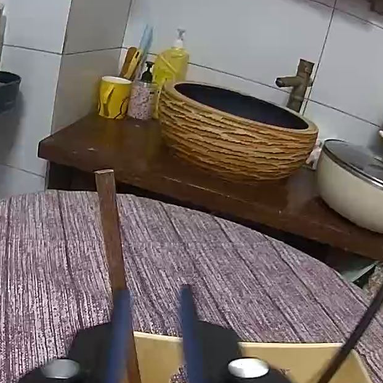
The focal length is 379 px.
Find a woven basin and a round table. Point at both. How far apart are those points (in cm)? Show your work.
Woven basin: pixel (236, 131), depth ≈ 70.6 cm
Round table: pixel (29, 268), depth ≈ 41.5 cm
Gap in the image plane ≈ 36.8 cm
Depth gap = 70.6 - 41.5 = 29.1 cm
Straight-line distance = √(gap in the image plane² + depth gap²) = √(36.8² + 29.1²) = 46.9 cm
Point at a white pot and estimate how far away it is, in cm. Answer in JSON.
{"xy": [368, 188], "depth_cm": 66.1}
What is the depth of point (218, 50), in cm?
104.4
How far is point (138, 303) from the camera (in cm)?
41.0
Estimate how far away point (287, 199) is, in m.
0.775
